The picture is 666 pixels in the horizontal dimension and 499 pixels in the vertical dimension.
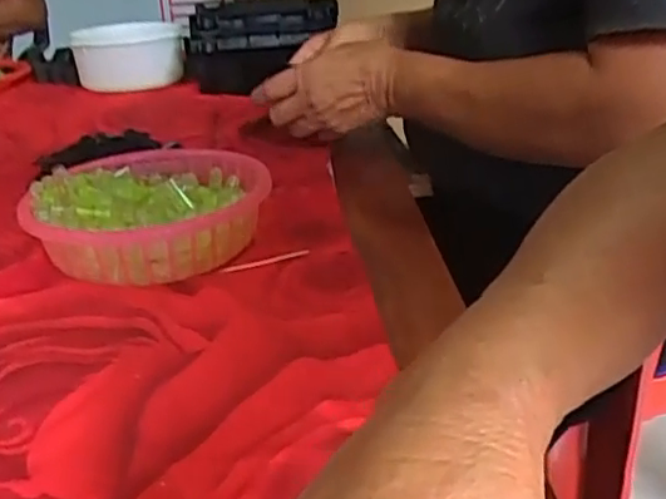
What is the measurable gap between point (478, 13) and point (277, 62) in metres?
0.396

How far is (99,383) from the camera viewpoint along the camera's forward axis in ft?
1.313

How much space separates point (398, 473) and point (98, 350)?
0.299 metres

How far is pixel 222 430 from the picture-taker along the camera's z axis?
36.4 centimetres

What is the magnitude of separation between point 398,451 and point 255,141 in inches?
24.83

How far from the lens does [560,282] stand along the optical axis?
0.752 ft

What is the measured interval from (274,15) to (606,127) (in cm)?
55.9

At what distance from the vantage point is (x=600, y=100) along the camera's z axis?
1.738 ft

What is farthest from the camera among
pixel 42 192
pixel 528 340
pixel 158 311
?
pixel 42 192

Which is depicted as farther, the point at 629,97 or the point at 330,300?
the point at 629,97

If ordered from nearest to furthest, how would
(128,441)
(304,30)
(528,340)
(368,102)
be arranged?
(528,340) → (128,441) → (368,102) → (304,30)

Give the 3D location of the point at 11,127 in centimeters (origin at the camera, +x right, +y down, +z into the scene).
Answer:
(-35.7, -13.6, 86.5)

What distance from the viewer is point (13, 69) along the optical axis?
43.33 inches

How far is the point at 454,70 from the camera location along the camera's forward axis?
2.033ft

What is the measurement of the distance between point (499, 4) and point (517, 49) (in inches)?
2.04

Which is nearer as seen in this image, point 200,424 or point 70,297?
point 200,424

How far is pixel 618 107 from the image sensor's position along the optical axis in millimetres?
534

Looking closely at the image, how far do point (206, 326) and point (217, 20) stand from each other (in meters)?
0.634

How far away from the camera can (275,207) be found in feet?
2.003

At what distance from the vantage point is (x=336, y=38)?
2.585 ft

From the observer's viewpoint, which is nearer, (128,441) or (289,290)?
(128,441)

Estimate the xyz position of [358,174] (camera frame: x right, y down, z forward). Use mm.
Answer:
(23, -67, 704)

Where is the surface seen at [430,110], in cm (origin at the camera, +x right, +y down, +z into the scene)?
(8.2, -11.6, 65.4)
